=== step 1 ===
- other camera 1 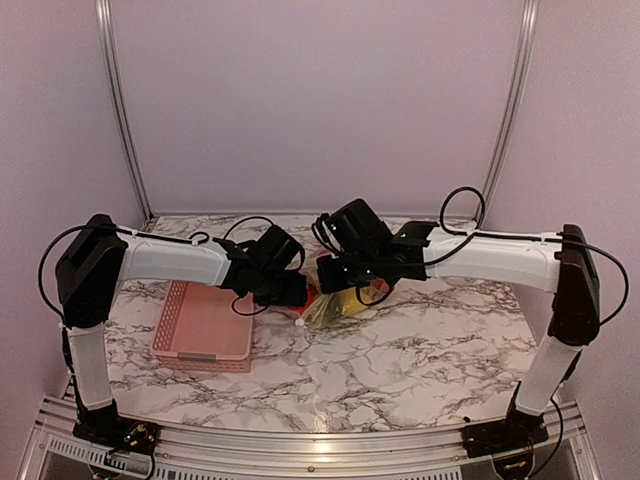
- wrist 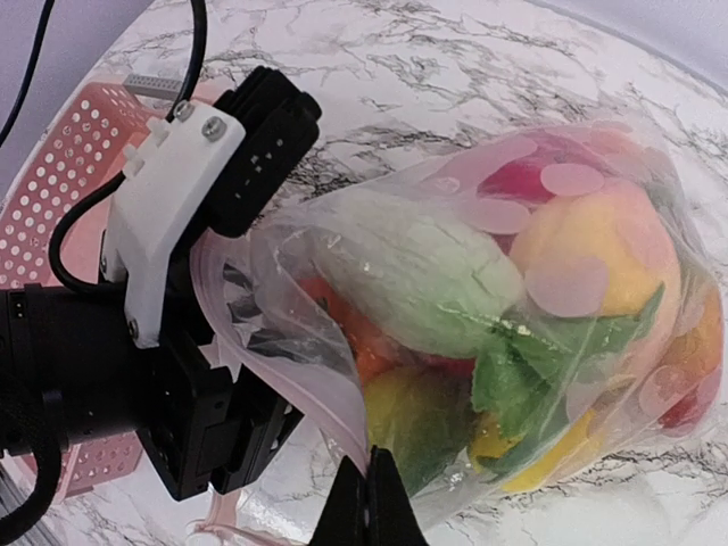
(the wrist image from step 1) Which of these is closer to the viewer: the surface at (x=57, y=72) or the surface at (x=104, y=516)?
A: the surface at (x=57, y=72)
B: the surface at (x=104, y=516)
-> B
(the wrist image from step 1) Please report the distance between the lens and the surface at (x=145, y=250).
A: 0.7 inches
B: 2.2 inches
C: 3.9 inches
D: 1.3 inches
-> C
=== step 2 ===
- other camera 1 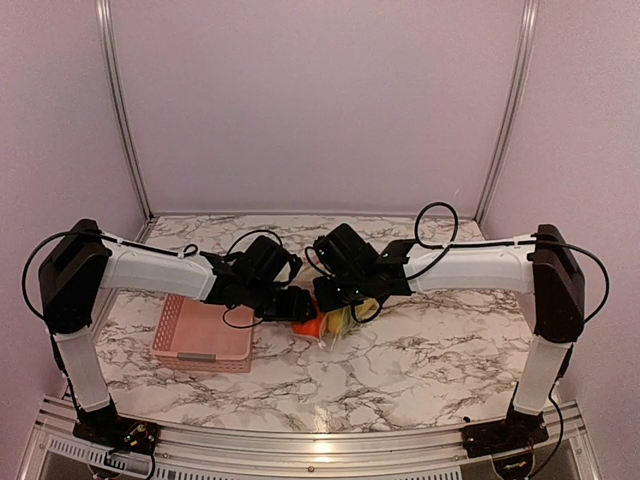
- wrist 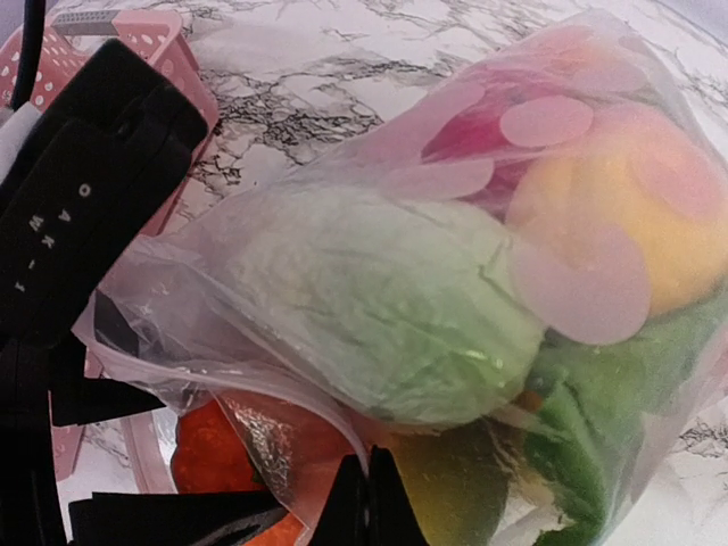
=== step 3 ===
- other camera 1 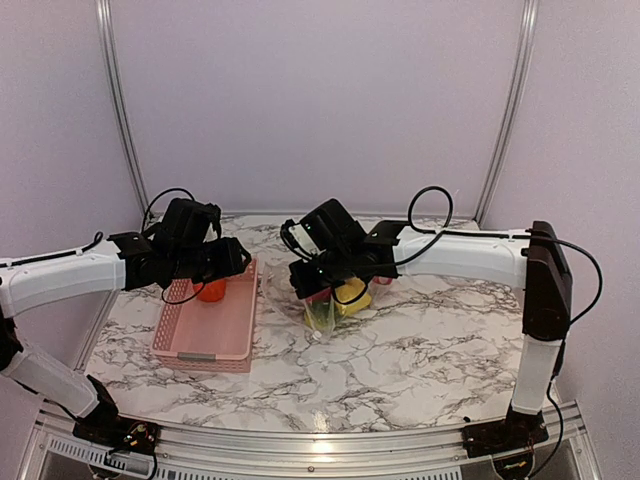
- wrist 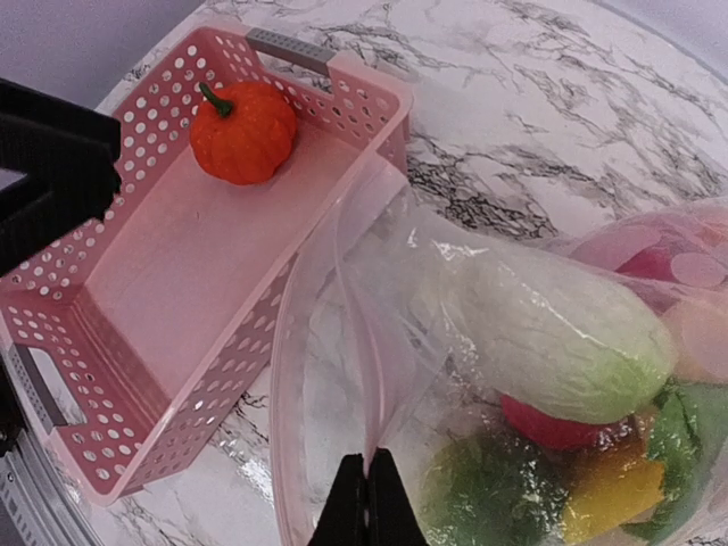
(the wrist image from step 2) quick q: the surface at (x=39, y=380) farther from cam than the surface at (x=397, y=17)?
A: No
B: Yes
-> A
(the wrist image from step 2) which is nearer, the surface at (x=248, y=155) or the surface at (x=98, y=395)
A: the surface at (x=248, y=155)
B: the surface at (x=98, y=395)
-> B
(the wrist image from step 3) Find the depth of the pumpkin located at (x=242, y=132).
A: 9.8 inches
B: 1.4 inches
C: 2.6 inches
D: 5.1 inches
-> A
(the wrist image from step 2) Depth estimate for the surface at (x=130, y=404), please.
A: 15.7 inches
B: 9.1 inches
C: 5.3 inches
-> C
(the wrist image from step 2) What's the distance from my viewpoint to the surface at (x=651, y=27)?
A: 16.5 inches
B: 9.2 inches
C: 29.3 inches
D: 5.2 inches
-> B
